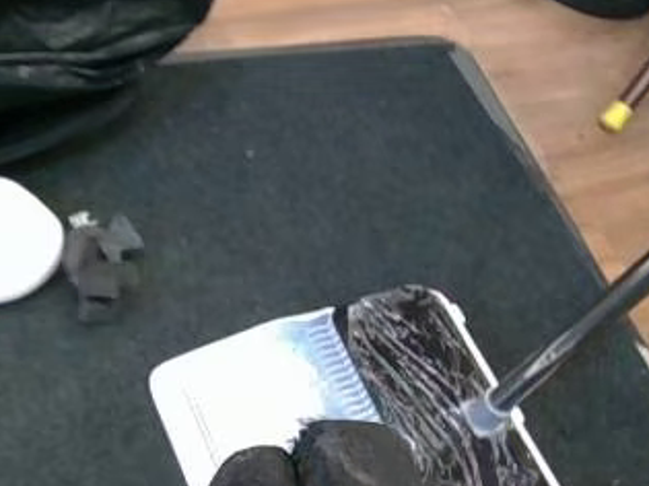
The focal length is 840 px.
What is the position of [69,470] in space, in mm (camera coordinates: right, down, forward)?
(-178, 159, 561)

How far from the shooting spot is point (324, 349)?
0.607 m

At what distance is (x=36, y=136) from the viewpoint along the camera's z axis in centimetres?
65.7

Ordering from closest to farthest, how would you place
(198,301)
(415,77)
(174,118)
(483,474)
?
(483,474) < (198,301) < (174,118) < (415,77)

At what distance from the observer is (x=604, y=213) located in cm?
89.1

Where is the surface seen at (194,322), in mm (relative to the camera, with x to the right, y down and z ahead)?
(-104, 63, 661)

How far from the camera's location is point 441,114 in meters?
0.900

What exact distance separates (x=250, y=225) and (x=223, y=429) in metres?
0.203

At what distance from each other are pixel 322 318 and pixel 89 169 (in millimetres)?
255

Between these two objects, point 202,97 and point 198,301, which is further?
point 202,97

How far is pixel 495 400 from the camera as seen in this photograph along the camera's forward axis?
1.887 feet

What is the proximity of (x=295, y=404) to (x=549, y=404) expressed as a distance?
0.232 metres

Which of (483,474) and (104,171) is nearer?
(483,474)

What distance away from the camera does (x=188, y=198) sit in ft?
2.406

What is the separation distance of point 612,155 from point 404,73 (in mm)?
243

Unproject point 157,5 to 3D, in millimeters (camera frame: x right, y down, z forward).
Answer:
(-134, -188, 681)

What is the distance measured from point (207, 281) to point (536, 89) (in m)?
0.483

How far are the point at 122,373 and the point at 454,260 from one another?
326 mm

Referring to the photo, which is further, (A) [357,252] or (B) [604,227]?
(B) [604,227]

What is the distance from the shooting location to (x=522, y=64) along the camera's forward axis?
0.996 metres

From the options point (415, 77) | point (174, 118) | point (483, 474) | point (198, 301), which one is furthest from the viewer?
point (415, 77)

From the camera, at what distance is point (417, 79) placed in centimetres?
92.0

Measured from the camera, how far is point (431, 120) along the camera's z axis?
0.889 meters
